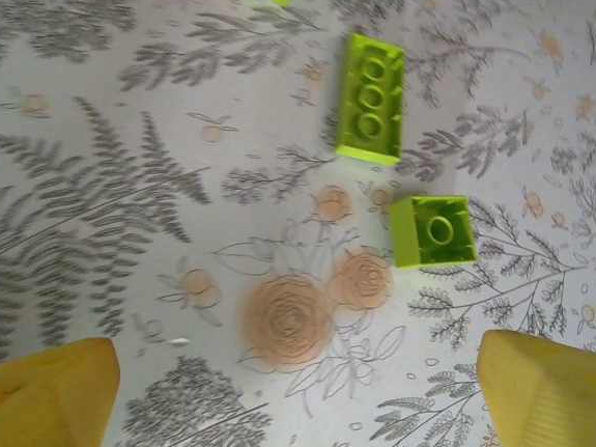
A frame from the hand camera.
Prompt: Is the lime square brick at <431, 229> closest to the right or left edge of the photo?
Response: right

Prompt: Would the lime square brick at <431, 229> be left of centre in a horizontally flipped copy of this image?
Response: yes

